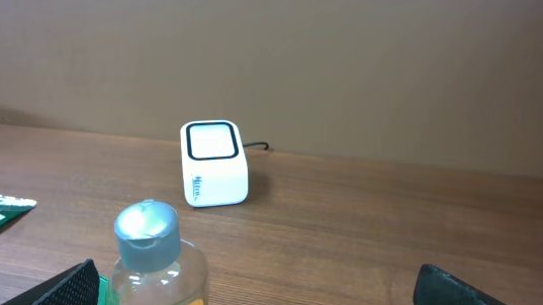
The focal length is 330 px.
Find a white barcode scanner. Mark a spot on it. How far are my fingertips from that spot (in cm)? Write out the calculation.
Where the fingertips would meet: at (255, 280), depth ≈ 9.5 cm
White barcode scanner: at (213, 160), depth ≈ 46.4 cm
Forward = object depth − fingertip depth = 46.4 − 9.5 = 36.9 cm
Right of the fingertips ≈ -6.0 cm
Down from the fingertips ≈ -3.4 cm
Total distance = √(forward² + right² + down²) = √(36.9² + (-6.0)² + (-3.4)²) = 37.5 cm
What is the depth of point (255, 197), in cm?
49.6
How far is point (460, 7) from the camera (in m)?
0.49
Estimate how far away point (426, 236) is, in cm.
41.7
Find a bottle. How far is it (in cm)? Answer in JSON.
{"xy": [160, 276], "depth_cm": 16.8}
